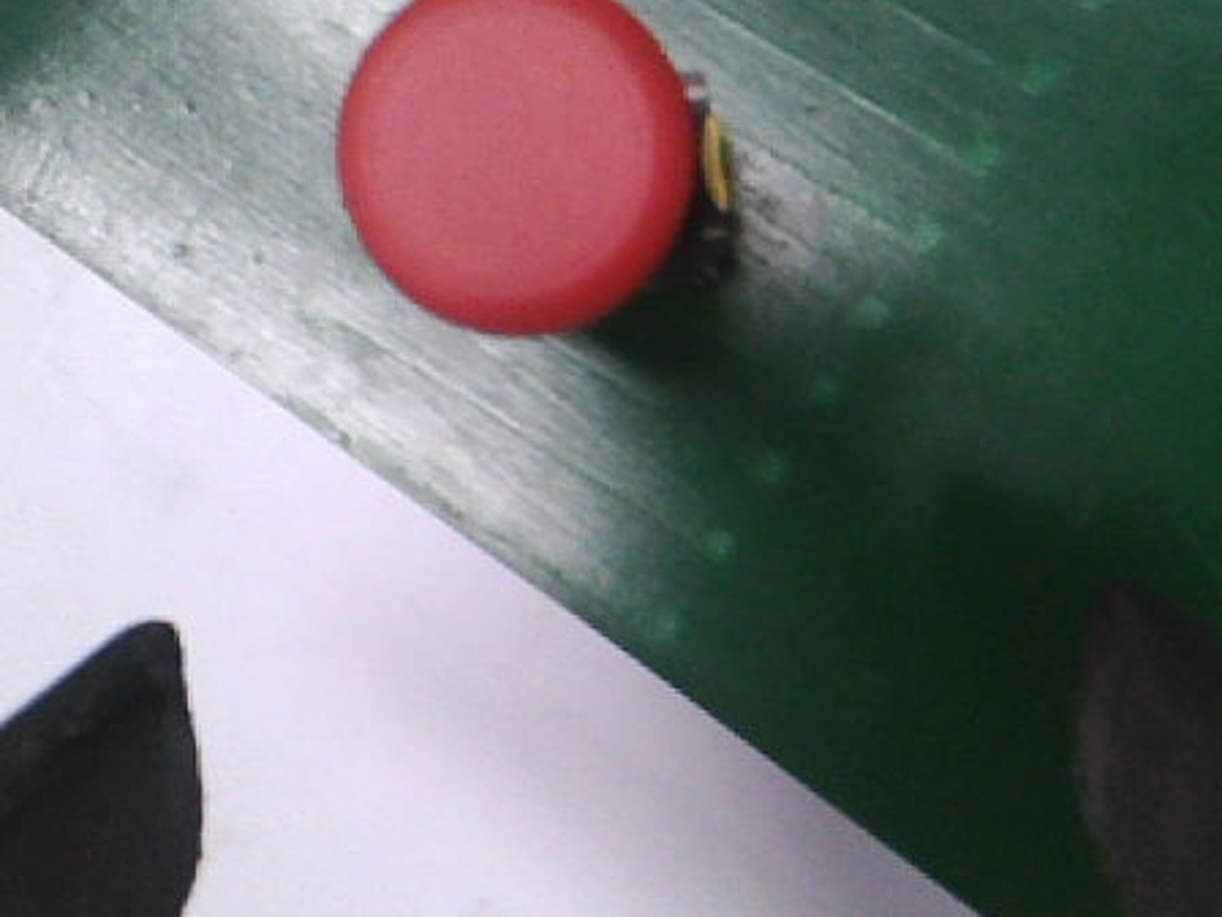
**Question:** Before the grasp: does the red button fit within a 2 centimetres grip aperture?
a: No
b: Yes
**Answer:** a: No

**Question:** Estimate the camera's range to the red button.
a: 8.3 centimetres
b: 12.1 centimetres
**Answer:** b: 12.1 centimetres

